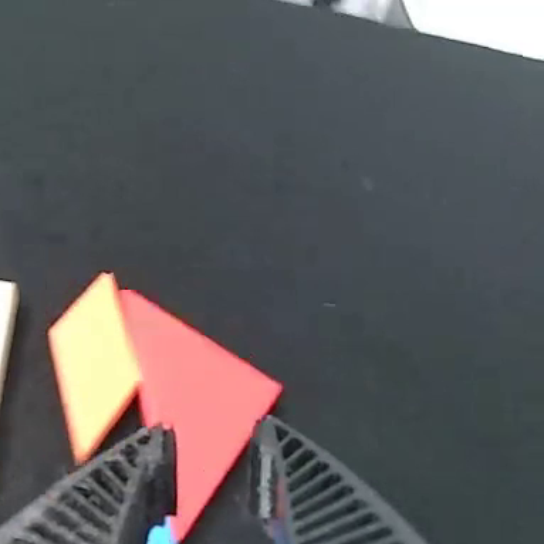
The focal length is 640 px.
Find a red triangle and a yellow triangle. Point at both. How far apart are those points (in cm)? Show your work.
Red triangle: pixel (200, 391), depth ≈ 22.2 cm
Yellow triangle: pixel (95, 367), depth ≈ 22.0 cm
Offset in the image plane ≈ 3.7 cm
Depth offset = 22.2 - 22.0 = 0.2 cm
Distance = √(offset in the image plane² + depth offset²) = √(3.7² + 0.2²) = 3.7 cm
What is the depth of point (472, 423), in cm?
23.7
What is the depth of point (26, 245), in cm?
24.1
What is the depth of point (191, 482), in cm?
20.5
